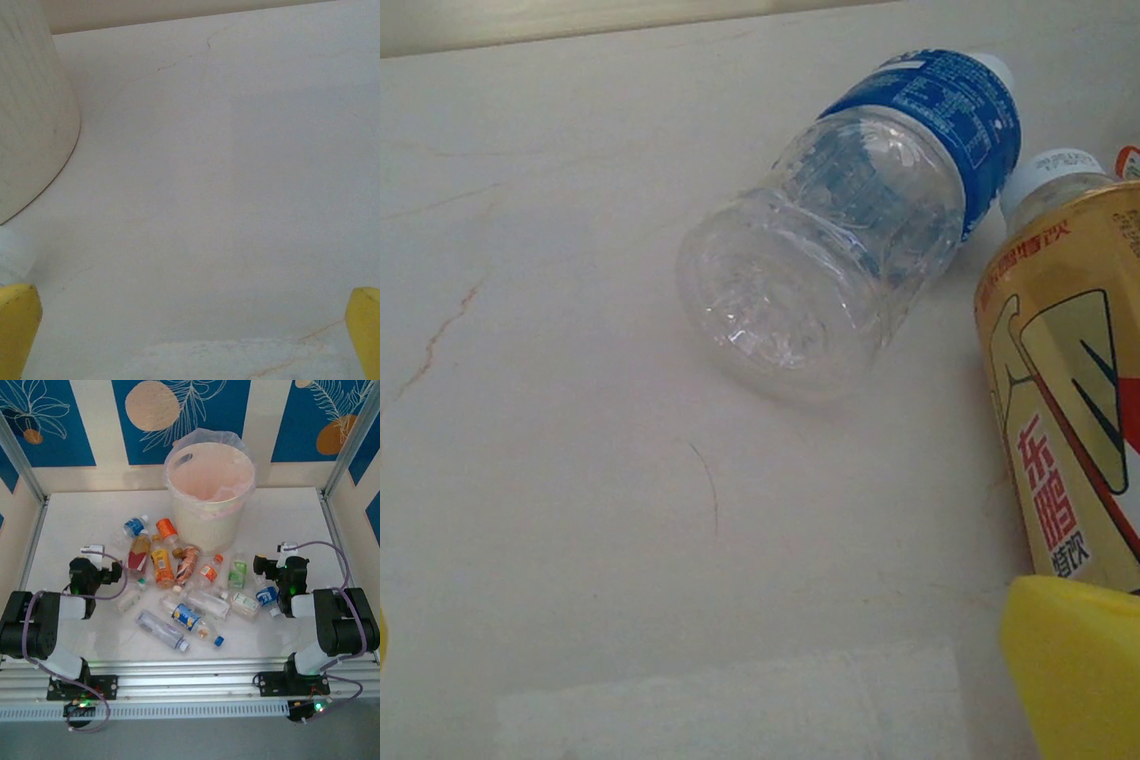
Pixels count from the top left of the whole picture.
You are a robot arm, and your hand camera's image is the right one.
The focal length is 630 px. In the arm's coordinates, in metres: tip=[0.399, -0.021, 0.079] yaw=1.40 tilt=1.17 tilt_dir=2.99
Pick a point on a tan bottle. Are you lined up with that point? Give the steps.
Tan bottle: pixel (1084, 428)
Going straight down, the gripper lands at: (705, 715)
Error right in the image ≈ 0.079 m
Error up in the image ≈ 0.040 m
Image right, in the arm's axes = (cos(yaw), sin(yaw)) = (cos(1.40), sin(1.40)) = (0.170, 0.985)
Image up, in the arm's axes = (-sin(yaw), cos(yaw)) = (-0.985, 0.170)
Move = error right * image right + error up * image up = 0.079 * (0.170, 0.985) + 0.040 * (-0.985, 0.170) = (-0.026, 0.085) m
Target = tip + move = (0.399, -0.021) + (-0.026, 0.085) = (0.373, 0.064) m
Distance to move = sqrt((-0.026)^2 + 0.085^2) = 0.089 m
Lined up (within 0.02 m)? 0.089 >= 0.02, so no
